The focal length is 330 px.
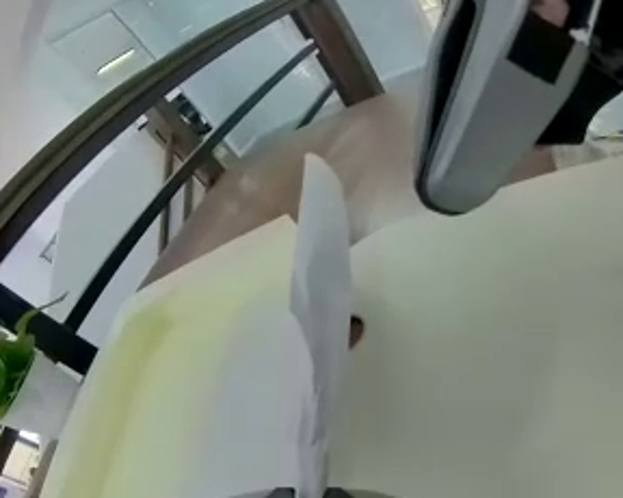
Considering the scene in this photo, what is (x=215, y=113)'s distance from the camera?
3936 mm

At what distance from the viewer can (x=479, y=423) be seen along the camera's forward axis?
0.406 ft

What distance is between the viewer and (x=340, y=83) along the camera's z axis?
4.639ft

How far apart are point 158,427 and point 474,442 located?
0.814 ft

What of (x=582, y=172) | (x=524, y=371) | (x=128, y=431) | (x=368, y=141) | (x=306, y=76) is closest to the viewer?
(x=524, y=371)

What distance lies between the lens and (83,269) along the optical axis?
169.3 centimetres

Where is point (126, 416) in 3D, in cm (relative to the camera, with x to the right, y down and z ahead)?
(-18.7, 15.7, 26.8)

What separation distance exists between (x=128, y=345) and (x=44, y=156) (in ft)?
1.444

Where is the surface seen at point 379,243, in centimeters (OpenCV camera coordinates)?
(5.1, -0.5, 24.9)

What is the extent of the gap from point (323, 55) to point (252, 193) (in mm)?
1107

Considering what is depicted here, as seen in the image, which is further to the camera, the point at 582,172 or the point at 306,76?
the point at 306,76

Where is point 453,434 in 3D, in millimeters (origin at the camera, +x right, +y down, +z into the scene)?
(67, 82, 126)

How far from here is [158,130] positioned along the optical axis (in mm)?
2377

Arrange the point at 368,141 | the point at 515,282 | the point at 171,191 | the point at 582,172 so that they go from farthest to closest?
the point at 171,191
the point at 368,141
the point at 582,172
the point at 515,282

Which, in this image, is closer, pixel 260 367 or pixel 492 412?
pixel 492 412

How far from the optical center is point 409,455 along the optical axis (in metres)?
0.129

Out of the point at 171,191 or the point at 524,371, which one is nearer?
the point at 524,371

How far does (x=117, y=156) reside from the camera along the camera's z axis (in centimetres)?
215.0

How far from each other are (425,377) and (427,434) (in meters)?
0.030

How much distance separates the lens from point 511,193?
21.2cm

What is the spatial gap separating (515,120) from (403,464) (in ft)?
0.493

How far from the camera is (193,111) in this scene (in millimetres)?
3935

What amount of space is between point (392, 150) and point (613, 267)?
264mm
